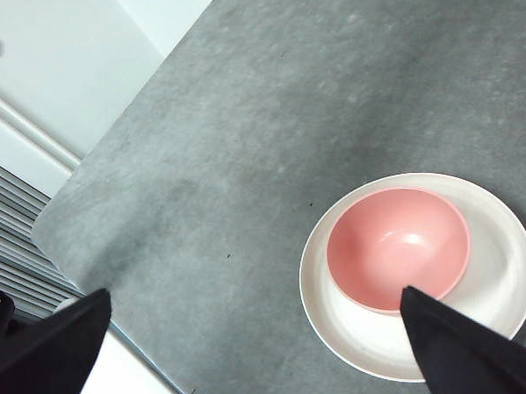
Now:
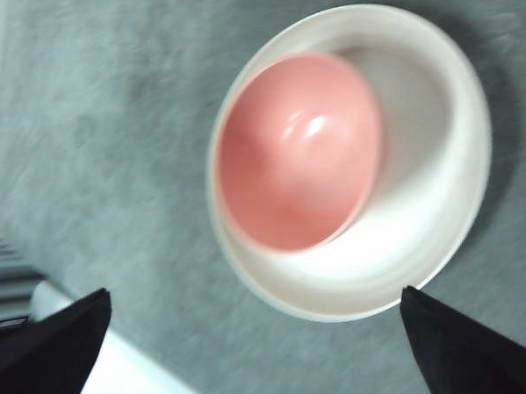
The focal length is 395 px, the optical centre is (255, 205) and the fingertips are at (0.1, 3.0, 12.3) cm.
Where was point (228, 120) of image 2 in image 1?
[346, 213]
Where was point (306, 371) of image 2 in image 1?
out of view
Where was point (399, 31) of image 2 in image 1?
[479, 201]
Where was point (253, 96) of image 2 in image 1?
[369, 204]
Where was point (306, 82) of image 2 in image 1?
[413, 208]
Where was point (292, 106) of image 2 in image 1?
[393, 222]
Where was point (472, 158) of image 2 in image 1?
[521, 292]
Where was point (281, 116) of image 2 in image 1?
[381, 226]
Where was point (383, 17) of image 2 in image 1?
[469, 189]
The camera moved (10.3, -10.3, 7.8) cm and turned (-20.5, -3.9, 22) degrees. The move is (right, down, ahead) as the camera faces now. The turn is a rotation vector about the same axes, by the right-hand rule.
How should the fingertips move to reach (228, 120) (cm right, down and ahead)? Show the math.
Same point in image 1: (346, 213)
Lens distortion: small
Corrected for the turn = (346, 213) rotated by (20.5, 3.9, -22) degrees = (350, 24)
Disparity in x = 350 - 228 = 122 px
Pixels from centre = 350 - 255 = 95 px
Depth = (focal length * move right - pixels from centre * move ahead) / disparity = (395 * 10.3 - 95 * 7.8) / 122 = (4068.5 - 741) / 122 = 3327.5 / 122 = 27.3 cm
Right of the camera = (x - centre x) * depth / focal length = (228 - 255) * 27.3 / 395 = -1.9 cm
Down from the camera = (y - centre y) * depth / focal length = (120 - 205) * 27.3 / 395 = -5.9 cm
From the fingertips = (right, down, depth) - fingertips = (-1.9, -5.9, 27.3) - (0.1, 3.0, 12.3) = (-2.0, -8.9, 15.0) cm
If I closed now, would that point be between the fingertips? no
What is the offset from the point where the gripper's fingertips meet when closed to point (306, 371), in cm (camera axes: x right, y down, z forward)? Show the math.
Same point in image 1: out of view, so can't triangulate
Depth ~ 29.4 cm
Right of the camera = (x - centre x) * depth / focal length = (306 - 255) * 29.4 / 395 = 3.8 cm
Down from the camera = (y - centre y) * depth / focal length = (371 - 205) * 29.4 / 395 = 12.4 cm
From the fingertips = (right, down, depth) - fingertips = (3.8, 12.4, 29.4) - (0.1, 3.0, 12.3) = (3.7, 9.4, 17.1) cm
If I closed now, would that point be between the fingertips? no
